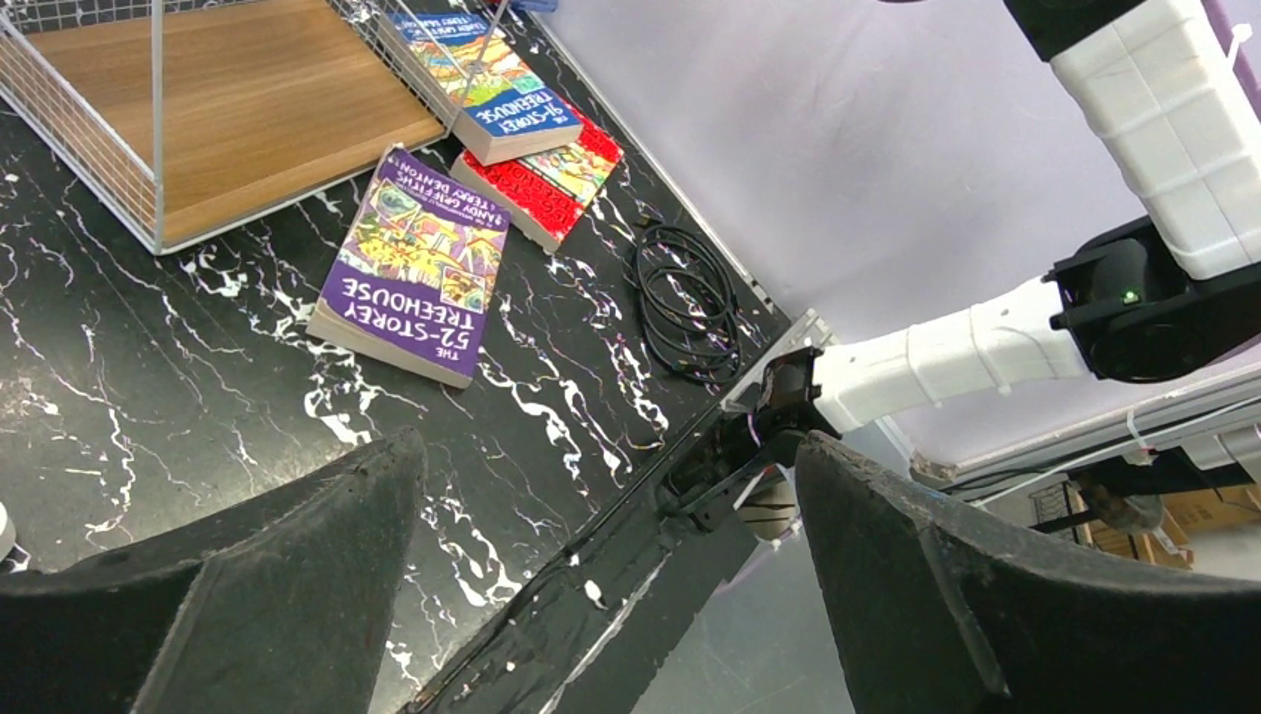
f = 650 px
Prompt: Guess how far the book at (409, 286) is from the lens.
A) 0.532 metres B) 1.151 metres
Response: A

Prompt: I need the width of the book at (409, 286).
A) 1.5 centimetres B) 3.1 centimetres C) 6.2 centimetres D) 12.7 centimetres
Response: D

